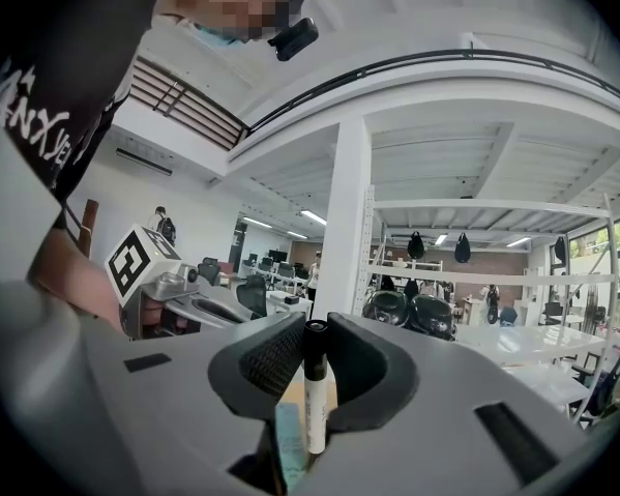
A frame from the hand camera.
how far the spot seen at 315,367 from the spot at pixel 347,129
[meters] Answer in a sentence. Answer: A string stretched from the spot seen at 315,367 to the spot at pixel 347,129 would measure 1.47 m.
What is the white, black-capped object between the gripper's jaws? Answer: Marker
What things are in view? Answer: A gripper, a marker, a person's arm, a cube with a black-and-white pattern, a white pillar, a metal rack, office chairs and tables are in view.
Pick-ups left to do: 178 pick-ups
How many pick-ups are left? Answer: There are 178 pick-ups left.
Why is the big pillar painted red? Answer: The pillar isn't red; it's white.
